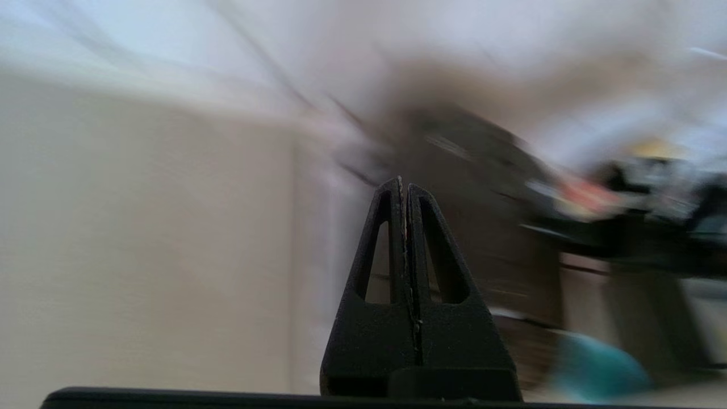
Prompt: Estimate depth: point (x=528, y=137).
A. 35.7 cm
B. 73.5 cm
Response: B.

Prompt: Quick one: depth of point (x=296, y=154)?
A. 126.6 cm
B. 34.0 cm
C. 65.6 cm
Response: C.

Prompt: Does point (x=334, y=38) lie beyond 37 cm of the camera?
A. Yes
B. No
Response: A.

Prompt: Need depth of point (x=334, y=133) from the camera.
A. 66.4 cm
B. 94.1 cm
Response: A.

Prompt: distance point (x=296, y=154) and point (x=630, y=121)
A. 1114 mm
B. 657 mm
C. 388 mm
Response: B.

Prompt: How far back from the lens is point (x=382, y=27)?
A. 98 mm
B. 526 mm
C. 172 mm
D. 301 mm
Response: B.

